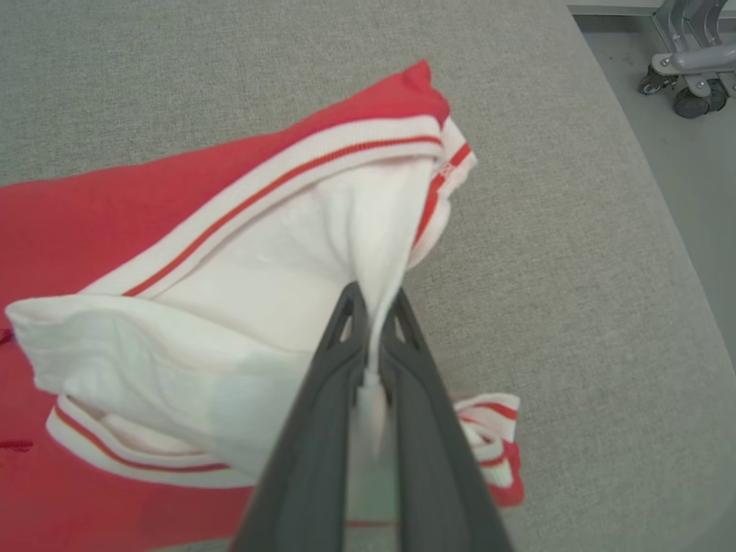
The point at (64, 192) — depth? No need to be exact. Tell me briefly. Depth: 18 centimeters.
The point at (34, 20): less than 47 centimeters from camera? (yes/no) Yes
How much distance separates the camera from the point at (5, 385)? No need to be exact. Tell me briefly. Close to 15 centimeters.
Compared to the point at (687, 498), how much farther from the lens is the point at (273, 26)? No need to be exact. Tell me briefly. Just about 6 centimeters.
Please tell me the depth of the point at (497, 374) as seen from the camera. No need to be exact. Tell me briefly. Roughly 18 centimeters.
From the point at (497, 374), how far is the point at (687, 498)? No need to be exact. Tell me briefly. ~11 centimeters
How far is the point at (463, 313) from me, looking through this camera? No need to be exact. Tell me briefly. Roughly 19 centimeters.
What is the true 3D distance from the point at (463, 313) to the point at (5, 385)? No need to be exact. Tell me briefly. Best guess: 20 centimeters.
